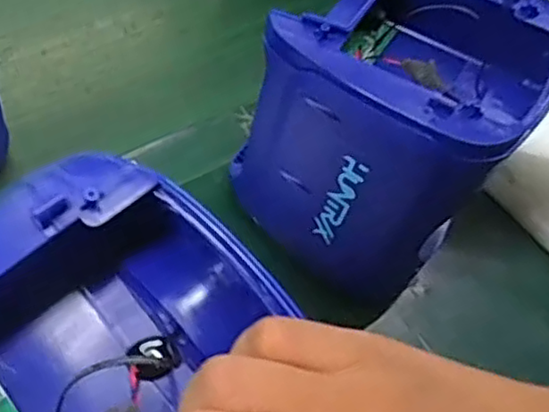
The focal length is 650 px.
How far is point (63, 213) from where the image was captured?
0.847 ft

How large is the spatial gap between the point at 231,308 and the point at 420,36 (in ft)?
1.03

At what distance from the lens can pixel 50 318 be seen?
11.71 inches

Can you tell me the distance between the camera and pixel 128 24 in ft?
2.29

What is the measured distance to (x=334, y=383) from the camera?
0.23 m

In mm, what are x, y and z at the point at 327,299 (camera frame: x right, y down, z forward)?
(39, 76, 578)

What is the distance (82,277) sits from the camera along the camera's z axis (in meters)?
0.30

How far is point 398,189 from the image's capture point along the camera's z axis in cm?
44.8

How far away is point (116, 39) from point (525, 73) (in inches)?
15.64

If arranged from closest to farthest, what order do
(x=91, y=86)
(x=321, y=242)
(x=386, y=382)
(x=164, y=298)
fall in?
(x=386, y=382), (x=164, y=298), (x=321, y=242), (x=91, y=86)

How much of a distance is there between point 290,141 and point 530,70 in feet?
0.58

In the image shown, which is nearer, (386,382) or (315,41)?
(386,382)

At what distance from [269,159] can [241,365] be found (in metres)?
0.30

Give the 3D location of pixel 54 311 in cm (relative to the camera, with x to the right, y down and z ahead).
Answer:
(-10.3, 5.0, 29.8)

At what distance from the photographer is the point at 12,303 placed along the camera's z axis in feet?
0.96

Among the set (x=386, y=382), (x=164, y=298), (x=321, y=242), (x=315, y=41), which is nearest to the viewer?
(x=386, y=382)

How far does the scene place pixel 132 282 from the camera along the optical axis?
30.0 cm

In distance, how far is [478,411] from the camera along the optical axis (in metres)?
0.24

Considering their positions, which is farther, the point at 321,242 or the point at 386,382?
the point at 321,242

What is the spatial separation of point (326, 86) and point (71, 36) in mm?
385

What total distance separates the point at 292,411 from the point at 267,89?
28.8cm

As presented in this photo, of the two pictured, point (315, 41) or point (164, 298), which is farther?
point (315, 41)

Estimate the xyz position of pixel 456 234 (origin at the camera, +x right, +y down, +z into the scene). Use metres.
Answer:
(0.149, 0.022, 0.616)
